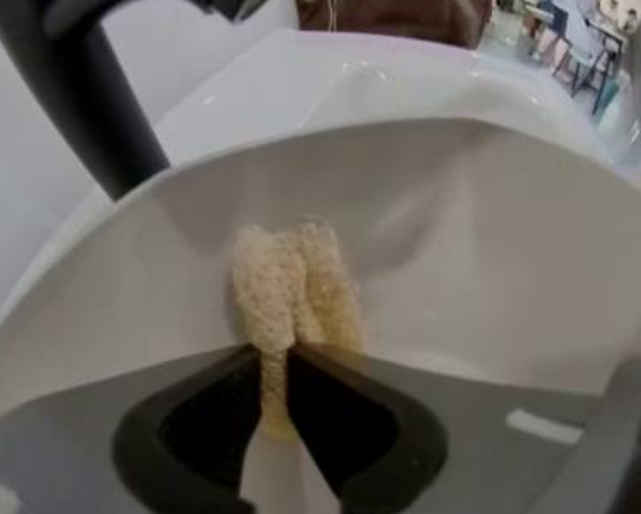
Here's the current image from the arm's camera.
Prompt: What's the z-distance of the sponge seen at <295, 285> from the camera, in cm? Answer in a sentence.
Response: The camera sees the sponge seen at <295, 285> at a depth of 11.0 cm.

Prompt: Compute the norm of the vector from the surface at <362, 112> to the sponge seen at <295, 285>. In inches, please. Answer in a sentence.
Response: In the real scene, the surface at <362, 112> and the sponge seen at <295, 285> are separated by 7.4 in, point to point.

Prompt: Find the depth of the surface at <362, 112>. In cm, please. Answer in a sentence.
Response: In camera coordinates, the surface at <362, 112> has a depth of 21.8 cm.

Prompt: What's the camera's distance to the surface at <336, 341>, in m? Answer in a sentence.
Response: Along the camera's viewing axis, the surface at <336, 341> is 0.119 m out.

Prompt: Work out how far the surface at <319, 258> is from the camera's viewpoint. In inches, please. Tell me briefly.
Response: The surface at <319, 258> is at a depth of 4.5 in.

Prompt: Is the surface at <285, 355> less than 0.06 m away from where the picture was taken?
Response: nope

